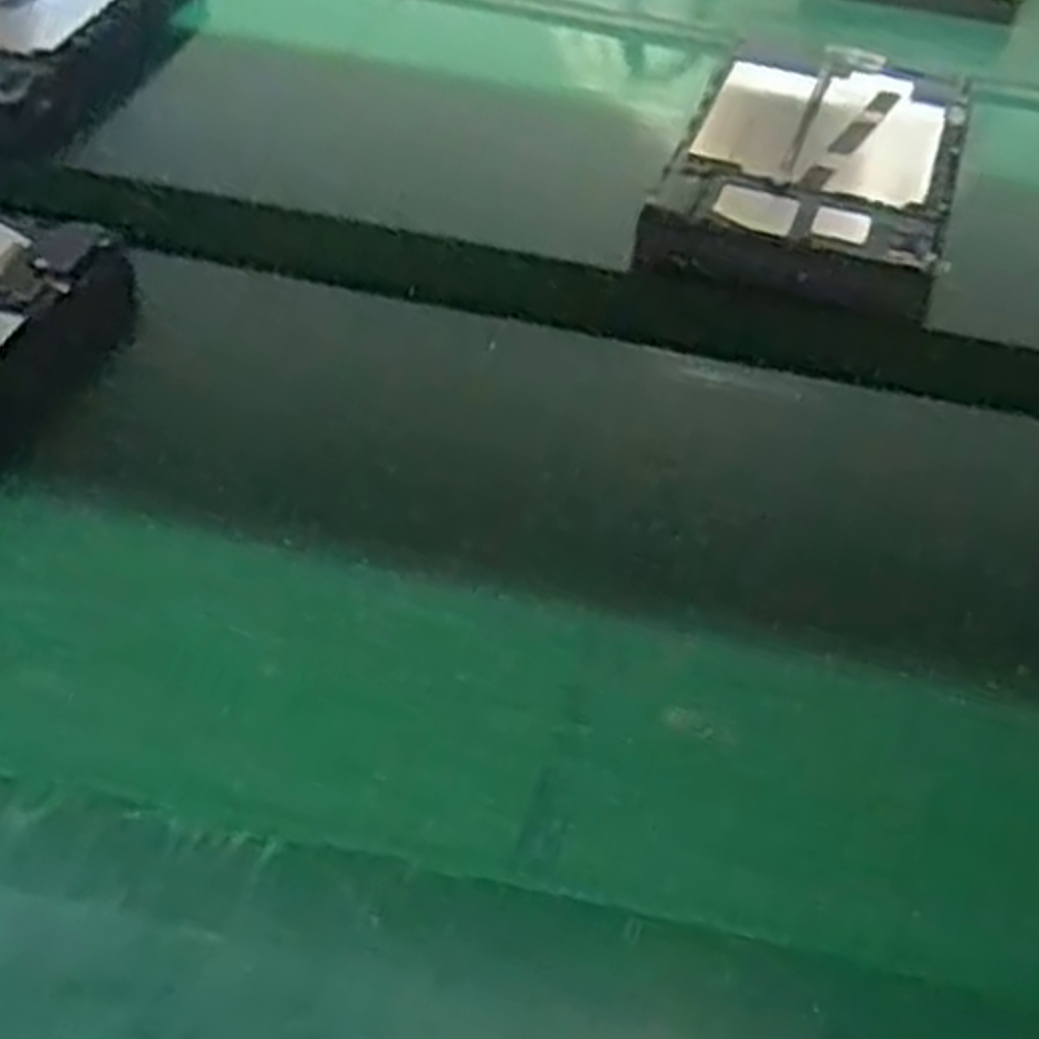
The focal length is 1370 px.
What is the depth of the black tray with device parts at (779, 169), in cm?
77.7
